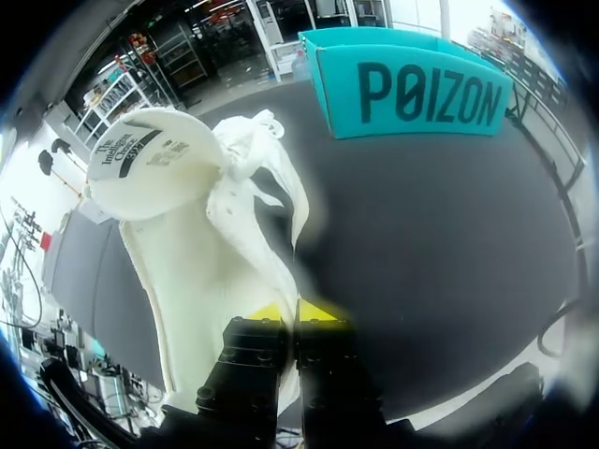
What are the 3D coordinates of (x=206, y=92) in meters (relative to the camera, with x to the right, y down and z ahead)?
(-1.707, -2.661, 2.962)

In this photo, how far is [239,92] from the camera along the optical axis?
2.391 meters

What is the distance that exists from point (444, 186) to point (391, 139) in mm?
116

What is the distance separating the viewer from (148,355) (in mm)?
202

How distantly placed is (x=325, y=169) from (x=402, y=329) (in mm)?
229

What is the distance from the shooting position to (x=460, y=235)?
0.180 metres

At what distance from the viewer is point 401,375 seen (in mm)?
135

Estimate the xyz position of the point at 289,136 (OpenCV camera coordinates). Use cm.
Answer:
(-0.6, -16.3, 33.0)

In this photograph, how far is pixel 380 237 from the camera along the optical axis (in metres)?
0.209

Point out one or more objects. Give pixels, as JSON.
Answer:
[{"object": "shoe", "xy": [207, 234]}]

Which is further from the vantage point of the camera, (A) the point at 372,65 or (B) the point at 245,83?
(B) the point at 245,83

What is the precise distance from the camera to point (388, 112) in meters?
0.241

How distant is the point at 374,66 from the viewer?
0.585 feet

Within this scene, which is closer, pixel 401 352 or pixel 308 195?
pixel 401 352

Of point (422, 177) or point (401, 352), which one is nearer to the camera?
point (401, 352)

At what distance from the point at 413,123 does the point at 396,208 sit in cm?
16.8

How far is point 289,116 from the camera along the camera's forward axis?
36.4 cm

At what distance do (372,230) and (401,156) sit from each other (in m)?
0.137
